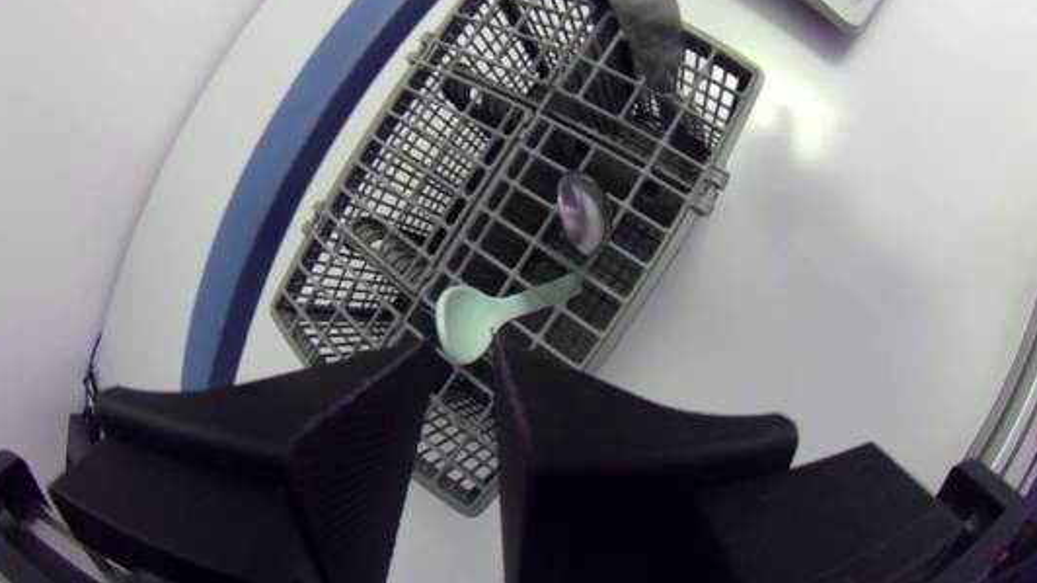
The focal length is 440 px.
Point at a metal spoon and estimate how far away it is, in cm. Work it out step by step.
Location: (581, 207)
Opposite edges: (574, 173), (592, 253)
Apparent size = √((592 - 574)² + (253 - 173)²) = 82 px
Actual size ≈ 2.6 cm
Distance from the camera = focal length × actual size / apparent size = 440 × 2.6 / 82 = 14.0 cm
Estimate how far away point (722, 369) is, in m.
0.231
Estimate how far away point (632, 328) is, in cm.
25.8
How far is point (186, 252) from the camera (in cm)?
45.3
